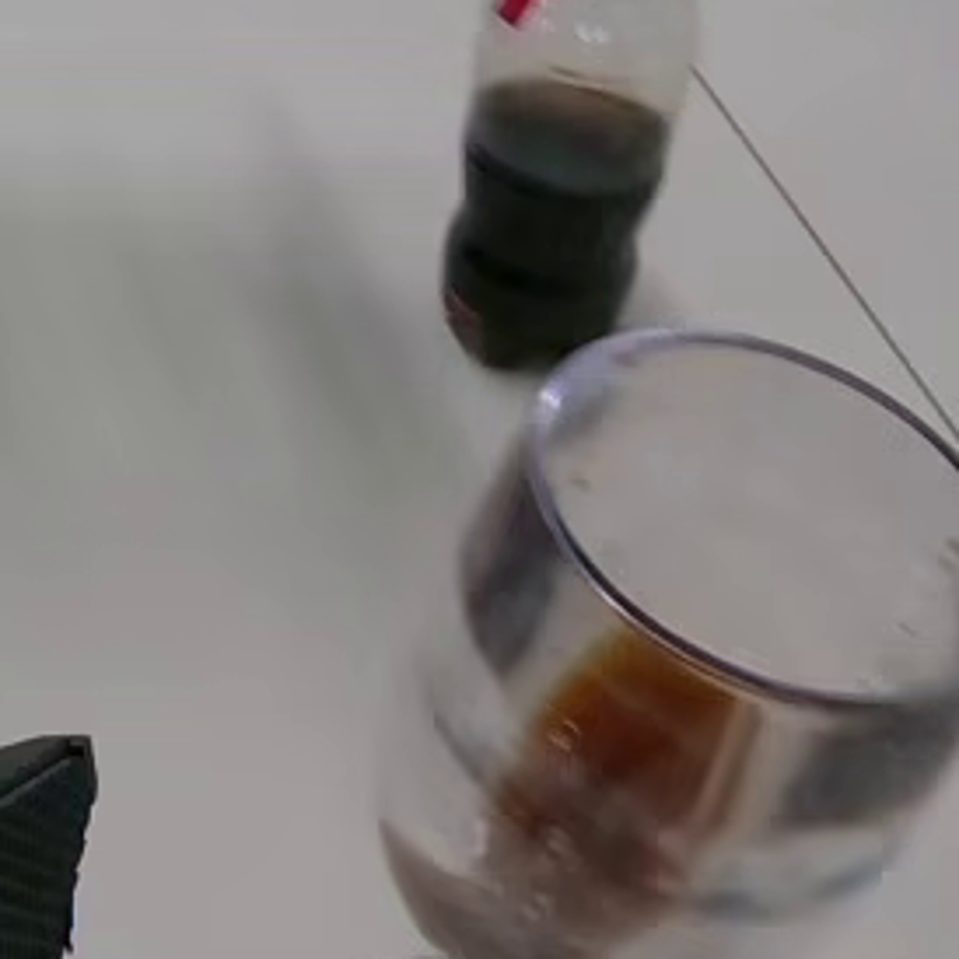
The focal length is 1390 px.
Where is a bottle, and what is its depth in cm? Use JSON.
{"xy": [586, 54], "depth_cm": 36.6}
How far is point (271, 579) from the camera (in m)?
0.366
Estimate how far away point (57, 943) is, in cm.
9.5
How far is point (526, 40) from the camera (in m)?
0.368
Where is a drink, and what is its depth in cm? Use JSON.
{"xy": [561, 155], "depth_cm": 38.1}
